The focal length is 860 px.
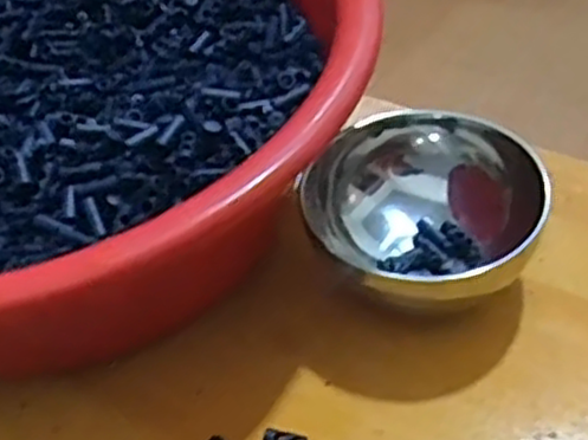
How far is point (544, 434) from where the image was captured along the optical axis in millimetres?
355

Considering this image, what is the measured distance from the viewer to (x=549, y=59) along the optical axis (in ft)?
5.173

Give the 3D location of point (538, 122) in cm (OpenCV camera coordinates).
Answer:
(47.0, -18.8, 163.7)

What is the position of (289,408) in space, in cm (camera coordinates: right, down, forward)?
(-0.2, 8.3, 37.5)

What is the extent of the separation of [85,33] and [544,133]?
4.310 feet

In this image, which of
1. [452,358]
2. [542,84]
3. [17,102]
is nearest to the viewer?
[452,358]

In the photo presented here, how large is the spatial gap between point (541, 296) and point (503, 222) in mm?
40

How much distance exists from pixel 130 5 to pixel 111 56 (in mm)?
36

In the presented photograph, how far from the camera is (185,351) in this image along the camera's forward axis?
0.406 meters

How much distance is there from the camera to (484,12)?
5.306ft

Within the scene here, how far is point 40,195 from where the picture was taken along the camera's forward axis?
37.1 cm

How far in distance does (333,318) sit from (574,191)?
6.03 inches

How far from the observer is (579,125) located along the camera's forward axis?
5.224 feet

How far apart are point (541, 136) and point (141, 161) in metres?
1.396

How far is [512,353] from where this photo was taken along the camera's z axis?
0.387 m

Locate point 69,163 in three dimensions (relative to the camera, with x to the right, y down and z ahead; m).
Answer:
(-0.096, -0.024, 0.375)

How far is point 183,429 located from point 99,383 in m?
0.050

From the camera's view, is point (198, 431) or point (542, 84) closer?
point (198, 431)

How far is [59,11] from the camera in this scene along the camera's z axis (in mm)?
478

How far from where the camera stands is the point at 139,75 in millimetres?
432

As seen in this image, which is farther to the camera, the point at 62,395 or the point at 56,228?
the point at 62,395

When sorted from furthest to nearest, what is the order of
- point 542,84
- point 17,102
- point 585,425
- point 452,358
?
point 542,84 → point 17,102 → point 452,358 → point 585,425

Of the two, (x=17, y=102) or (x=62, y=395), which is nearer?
(x=62, y=395)
